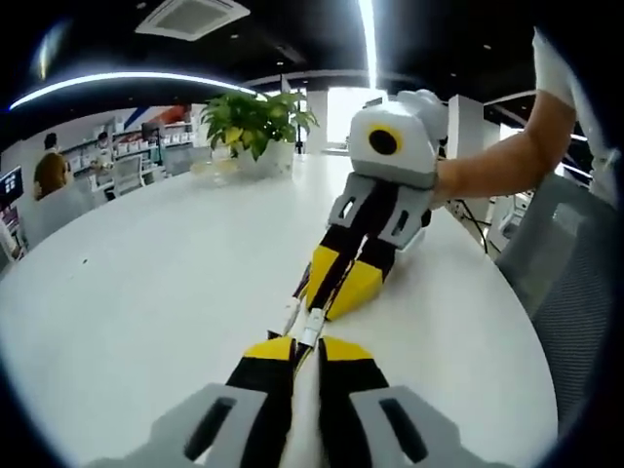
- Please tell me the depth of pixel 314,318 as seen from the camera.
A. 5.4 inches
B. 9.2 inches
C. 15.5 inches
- A. 5.4 inches
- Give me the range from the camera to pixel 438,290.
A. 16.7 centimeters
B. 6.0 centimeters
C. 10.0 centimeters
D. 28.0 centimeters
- A. 16.7 centimeters
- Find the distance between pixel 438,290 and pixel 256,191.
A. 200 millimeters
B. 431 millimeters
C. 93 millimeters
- B. 431 millimeters
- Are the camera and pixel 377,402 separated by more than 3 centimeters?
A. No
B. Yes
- B. Yes
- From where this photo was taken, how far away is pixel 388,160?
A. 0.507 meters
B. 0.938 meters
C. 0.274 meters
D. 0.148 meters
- D. 0.148 meters
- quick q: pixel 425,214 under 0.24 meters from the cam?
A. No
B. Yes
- B. Yes
